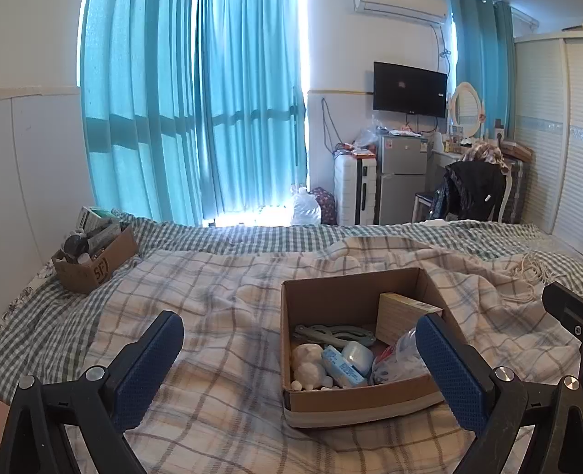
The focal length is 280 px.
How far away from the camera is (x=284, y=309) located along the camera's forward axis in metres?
0.367

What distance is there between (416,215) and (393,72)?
125.9 cm

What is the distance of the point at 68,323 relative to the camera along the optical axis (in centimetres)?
40.0

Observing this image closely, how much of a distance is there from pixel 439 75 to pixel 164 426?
283.6 cm

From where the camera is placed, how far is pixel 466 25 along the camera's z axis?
1.752 meters

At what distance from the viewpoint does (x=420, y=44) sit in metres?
1.920

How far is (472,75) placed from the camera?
78.61 inches

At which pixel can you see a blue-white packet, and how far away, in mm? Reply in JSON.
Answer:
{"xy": [343, 366], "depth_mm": 327}

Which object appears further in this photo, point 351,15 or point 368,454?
point 351,15

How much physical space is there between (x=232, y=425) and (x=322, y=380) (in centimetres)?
13.4

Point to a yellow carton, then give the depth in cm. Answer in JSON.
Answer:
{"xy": [401, 309], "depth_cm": 36.4}

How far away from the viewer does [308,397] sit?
0.802ft

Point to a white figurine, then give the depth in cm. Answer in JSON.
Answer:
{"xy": [309, 366], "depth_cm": 34.5}

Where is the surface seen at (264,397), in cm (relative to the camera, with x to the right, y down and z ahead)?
(-3.6, 20.8, 32.3)

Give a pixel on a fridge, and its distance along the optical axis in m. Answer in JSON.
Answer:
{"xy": [401, 175], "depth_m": 2.057}

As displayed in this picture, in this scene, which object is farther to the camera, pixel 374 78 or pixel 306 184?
pixel 306 184

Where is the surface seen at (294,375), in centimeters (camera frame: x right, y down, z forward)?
(0.3, 18.5, 34.8)

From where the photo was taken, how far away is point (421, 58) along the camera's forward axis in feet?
6.477

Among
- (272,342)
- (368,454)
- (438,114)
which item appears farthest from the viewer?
(438,114)

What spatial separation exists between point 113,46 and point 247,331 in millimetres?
1313

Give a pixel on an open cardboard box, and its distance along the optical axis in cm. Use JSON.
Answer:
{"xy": [332, 403], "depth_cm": 25.0}

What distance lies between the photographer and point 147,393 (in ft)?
0.245
